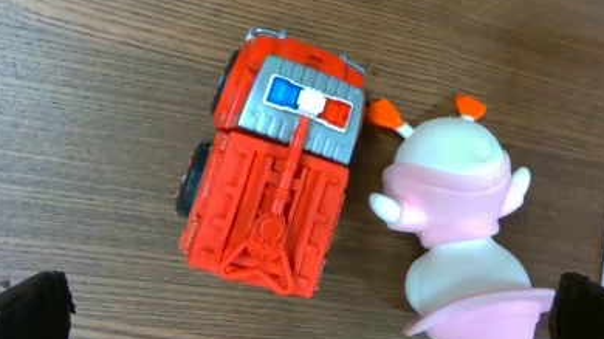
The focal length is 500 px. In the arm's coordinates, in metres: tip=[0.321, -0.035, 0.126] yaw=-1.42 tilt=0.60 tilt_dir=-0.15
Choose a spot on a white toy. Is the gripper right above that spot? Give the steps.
White toy: pixel (456, 188)
Where the gripper would land: (268, 248)
Offset right in the image: about 0.082 m
Offset up in the image: about 0.019 m
Image right, in the arm's axes = (cos(yaw), sin(yaw)) = (cos(-1.42), sin(-1.42)) = (0.150, -0.989)
Image up, in the arm's axes = (-sin(yaw), cos(yaw)) = (0.989, 0.150)
Move = offset right * image right + offset up * image up = 0.082 * (0.150, -0.989) + 0.019 * (0.989, 0.150) = (0.031, -0.078) m
Goal = tip + move = (0.321, -0.035) + (0.031, -0.078) = (0.352, -0.113) m
Distance to move = sqrt(0.031^2 + (-0.078)^2) = 0.084 m
Lined up (within 0.02 m)? 0.084 >= 0.02, so no
